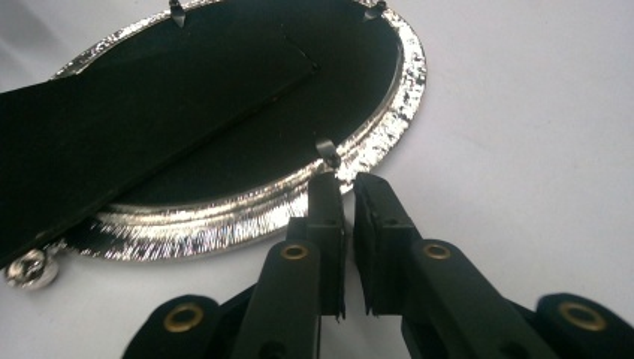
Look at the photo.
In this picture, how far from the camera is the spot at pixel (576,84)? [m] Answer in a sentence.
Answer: The spot at pixel (576,84) sits 0.155 m from the camera.
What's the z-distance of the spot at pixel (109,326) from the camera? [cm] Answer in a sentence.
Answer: The spot at pixel (109,326) has a depth from the camera of 9.4 cm.
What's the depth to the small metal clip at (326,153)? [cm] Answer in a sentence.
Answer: The z-distance from the camera to the small metal clip at (326,153) is 10.1 cm.
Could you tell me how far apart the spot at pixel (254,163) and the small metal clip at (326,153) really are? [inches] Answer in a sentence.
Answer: The distance from the spot at pixel (254,163) to the small metal clip at (326,153) is 0.9 in.
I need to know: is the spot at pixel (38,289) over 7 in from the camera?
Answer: no
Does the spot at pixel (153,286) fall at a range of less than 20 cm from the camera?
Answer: yes
